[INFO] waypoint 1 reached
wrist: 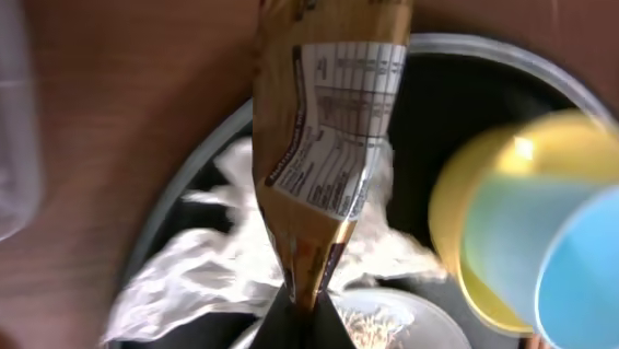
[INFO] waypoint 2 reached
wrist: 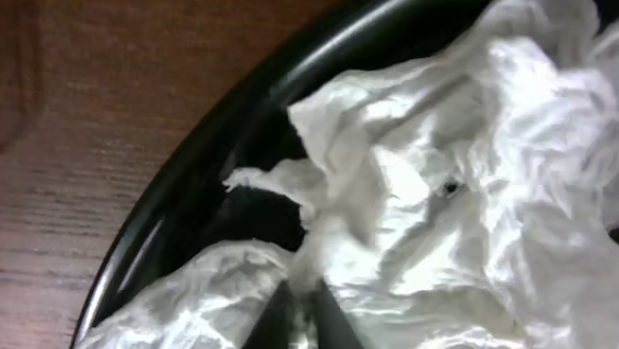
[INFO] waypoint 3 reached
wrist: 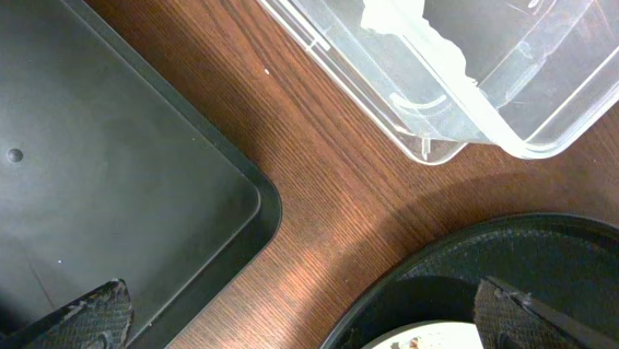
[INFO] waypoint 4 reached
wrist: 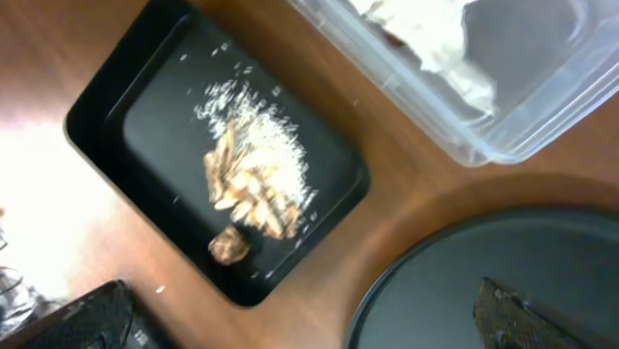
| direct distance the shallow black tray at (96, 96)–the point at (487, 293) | 39.3 cm |
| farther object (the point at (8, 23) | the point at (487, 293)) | the point at (8, 23) |
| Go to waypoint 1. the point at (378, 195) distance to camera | 19.3 cm |
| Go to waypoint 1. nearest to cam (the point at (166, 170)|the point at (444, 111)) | the point at (166, 170) |
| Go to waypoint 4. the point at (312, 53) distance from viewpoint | 34.7 cm |
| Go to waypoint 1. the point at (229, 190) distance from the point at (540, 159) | 17.6 cm |
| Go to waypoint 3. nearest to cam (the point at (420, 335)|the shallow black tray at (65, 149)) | the shallow black tray at (65, 149) |
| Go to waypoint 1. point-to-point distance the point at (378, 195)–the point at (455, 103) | 7.5 cm |
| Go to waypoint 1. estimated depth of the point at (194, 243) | 17.7 cm |
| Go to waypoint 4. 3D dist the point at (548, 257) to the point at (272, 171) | 27.1 cm |
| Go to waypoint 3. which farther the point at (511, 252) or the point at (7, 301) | the point at (511, 252) |
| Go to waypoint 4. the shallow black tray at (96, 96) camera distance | 36.0 cm |
